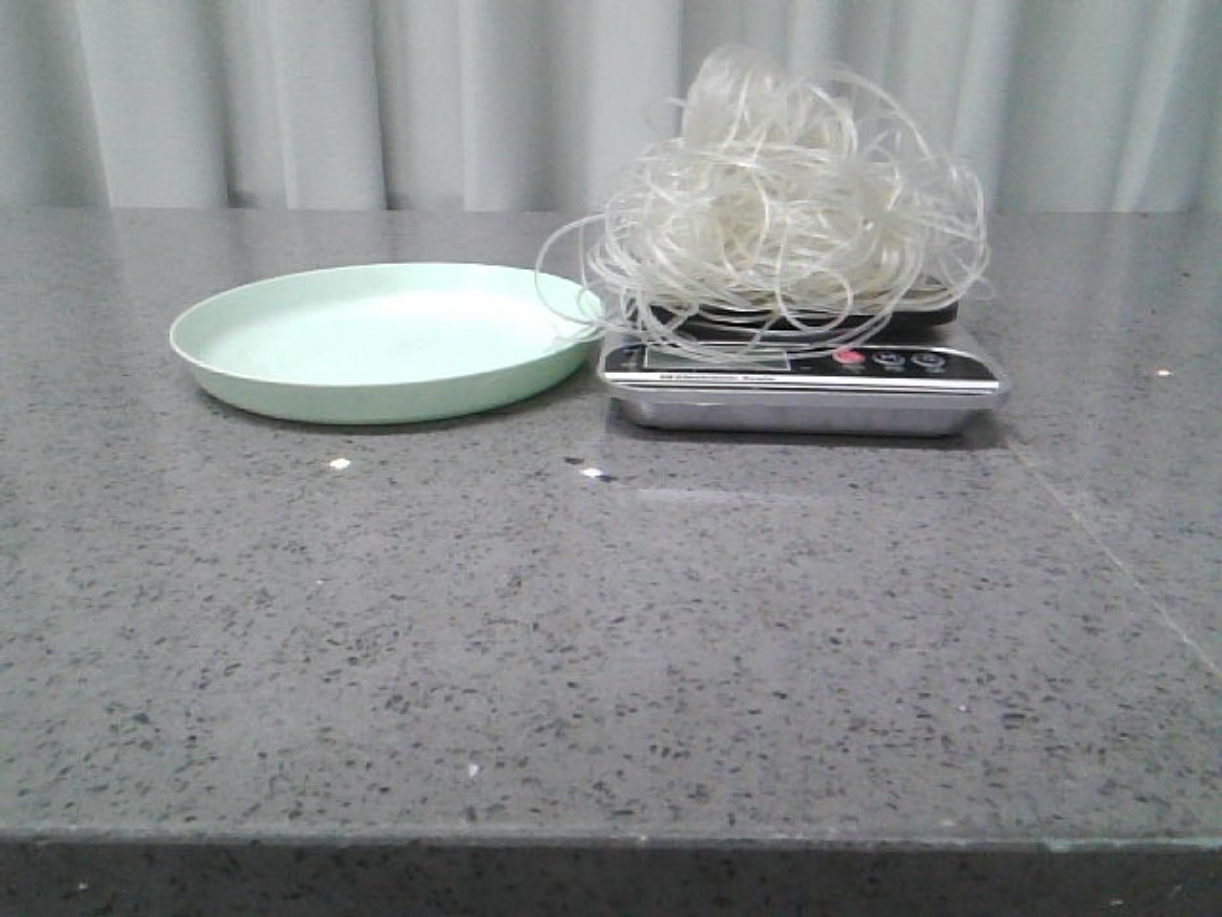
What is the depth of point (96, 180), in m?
0.845
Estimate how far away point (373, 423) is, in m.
0.341
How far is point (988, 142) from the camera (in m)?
0.738
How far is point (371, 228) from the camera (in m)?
0.774
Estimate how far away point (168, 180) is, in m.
0.762
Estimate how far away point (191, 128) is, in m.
0.753
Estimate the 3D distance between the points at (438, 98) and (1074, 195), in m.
0.552
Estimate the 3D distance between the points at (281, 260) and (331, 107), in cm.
16.2
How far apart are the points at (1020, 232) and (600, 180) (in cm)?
38.0
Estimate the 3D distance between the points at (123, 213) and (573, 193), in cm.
37.3
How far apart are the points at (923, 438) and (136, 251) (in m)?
0.693
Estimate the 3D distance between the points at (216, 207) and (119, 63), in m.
0.122
